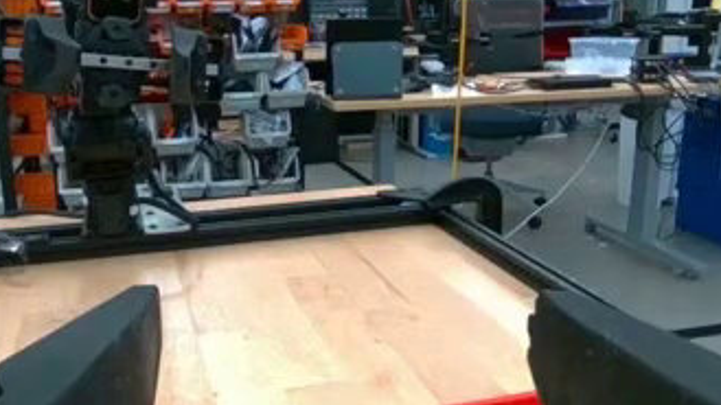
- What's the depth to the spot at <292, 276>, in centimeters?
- 67.0 cm from the camera.
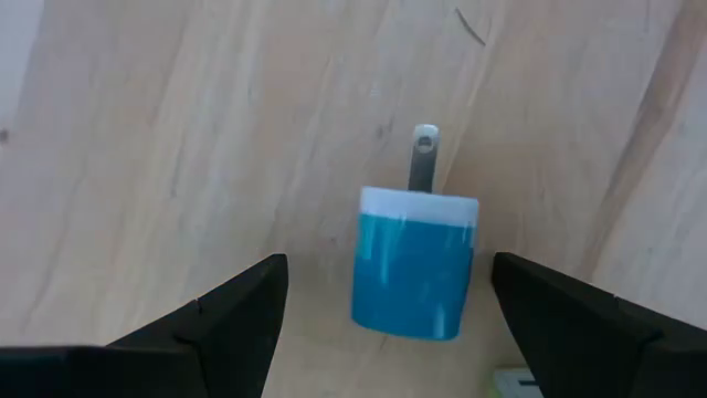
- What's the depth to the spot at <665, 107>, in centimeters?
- 10.9 cm from the camera.
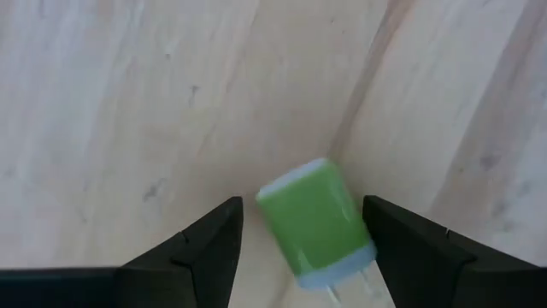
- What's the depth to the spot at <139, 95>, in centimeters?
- 11.7 cm from the camera.
